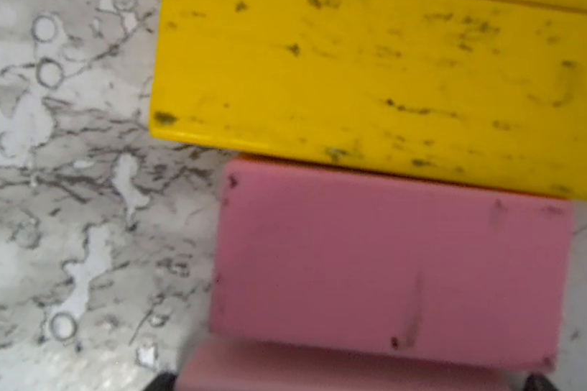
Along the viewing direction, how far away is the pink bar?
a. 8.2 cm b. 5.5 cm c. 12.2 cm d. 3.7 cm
a
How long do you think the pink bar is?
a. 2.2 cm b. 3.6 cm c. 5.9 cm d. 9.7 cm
c
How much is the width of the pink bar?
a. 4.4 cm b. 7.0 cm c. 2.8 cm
c
